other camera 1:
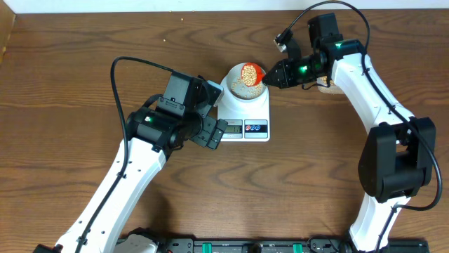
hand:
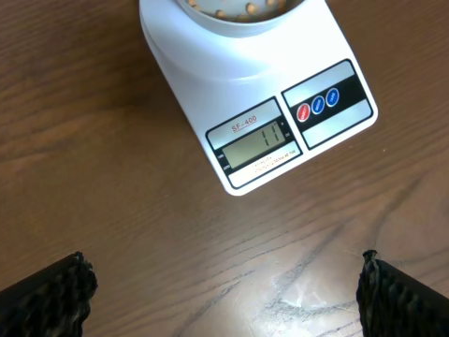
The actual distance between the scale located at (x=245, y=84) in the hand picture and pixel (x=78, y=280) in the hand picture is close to 0.199 m.
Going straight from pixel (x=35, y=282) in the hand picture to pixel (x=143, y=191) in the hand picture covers 0.196 m.
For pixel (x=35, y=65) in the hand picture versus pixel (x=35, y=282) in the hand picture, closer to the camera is pixel (x=35, y=282) in the hand picture.
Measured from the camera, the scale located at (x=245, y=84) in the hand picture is 0.253 m away.
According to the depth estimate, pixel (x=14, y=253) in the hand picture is 0.265 m from the camera.
